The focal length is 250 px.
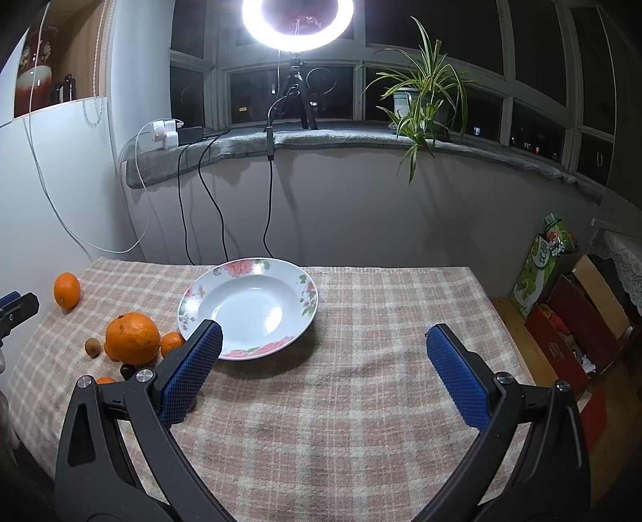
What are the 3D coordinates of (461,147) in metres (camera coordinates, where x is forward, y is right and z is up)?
(0.439, 0.300, 0.231)

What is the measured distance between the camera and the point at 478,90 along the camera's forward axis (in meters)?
0.922

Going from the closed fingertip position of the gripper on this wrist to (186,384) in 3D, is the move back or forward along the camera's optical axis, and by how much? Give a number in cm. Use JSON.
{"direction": "back", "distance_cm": 6.0}

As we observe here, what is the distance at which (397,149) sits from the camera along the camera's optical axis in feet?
1.487

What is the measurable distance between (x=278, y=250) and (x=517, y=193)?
0.634 meters

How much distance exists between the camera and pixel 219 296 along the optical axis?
0.316 m

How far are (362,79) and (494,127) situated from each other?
31.90 inches

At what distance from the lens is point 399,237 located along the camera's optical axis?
0.561 metres

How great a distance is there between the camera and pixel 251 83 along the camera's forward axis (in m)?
0.996

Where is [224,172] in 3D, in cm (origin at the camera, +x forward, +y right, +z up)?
(48.6, -21.3, 17.7)

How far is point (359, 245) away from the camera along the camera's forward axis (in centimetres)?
57.5

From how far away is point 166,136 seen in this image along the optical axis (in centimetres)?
44.0

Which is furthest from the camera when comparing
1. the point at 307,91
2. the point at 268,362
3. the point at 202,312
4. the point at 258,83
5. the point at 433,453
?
the point at 258,83

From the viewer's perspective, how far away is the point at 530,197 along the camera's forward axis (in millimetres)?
477

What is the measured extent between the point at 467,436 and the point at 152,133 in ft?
2.486

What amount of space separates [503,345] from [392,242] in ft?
1.197

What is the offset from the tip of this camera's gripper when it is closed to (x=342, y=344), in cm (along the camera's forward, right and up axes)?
(13.9, 2.1, -6.7)

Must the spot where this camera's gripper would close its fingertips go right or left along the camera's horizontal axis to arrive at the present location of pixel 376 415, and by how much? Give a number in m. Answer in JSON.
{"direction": "right", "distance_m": 0.049}

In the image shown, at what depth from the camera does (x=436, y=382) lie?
8.44 inches

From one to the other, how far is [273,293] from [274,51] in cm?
115.7

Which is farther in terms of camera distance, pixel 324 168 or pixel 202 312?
pixel 324 168

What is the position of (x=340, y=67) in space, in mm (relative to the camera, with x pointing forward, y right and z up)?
(942, 82, 898)

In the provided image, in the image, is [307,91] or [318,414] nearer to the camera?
[318,414]

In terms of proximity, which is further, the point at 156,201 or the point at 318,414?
the point at 156,201

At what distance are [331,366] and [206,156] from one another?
470 mm

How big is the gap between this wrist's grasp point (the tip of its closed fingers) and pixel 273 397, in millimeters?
141

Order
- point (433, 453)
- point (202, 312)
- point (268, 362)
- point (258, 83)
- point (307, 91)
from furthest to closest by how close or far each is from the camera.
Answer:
point (258, 83)
point (307, 91)
point (202, 312)
point (268, 362)
point (433, 453)
